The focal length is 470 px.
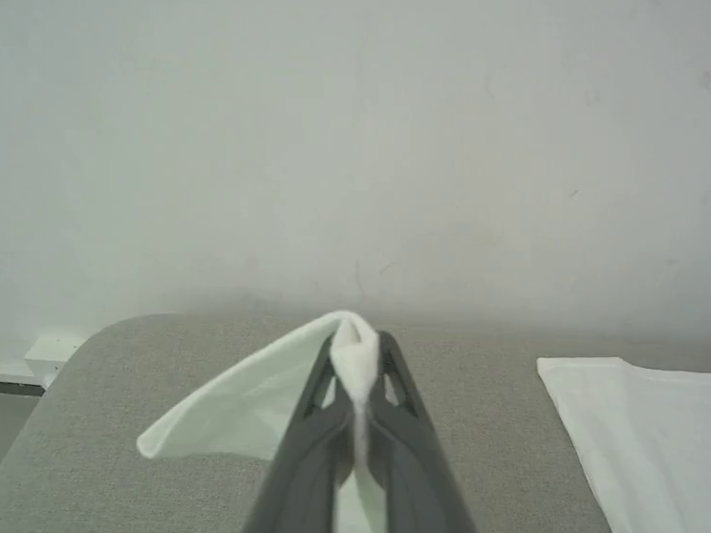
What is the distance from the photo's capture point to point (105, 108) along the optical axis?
1.754 ft

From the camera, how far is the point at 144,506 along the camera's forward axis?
35.2cm

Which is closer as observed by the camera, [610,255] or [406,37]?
[406,37]

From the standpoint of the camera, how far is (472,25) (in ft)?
1.37

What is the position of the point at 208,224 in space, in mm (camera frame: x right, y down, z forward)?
(-192, -54, 625)

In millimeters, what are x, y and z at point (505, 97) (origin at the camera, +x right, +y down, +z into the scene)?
(146, -165, 454)

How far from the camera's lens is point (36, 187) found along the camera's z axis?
24.12 inches

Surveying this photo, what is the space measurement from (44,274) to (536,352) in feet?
2.17

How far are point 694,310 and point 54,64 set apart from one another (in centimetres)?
81.5

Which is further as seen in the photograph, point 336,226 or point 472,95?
point 336,226

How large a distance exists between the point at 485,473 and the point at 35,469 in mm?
366

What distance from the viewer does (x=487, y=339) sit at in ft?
1.70

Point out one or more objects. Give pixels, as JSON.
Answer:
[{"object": "white cuff", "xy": [352, 356]}]

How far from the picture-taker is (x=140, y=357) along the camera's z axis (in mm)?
478

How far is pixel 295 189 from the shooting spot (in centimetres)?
56.6

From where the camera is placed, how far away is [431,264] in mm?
607

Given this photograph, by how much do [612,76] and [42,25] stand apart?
1.849 feet

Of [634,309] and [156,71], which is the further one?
[634,309]
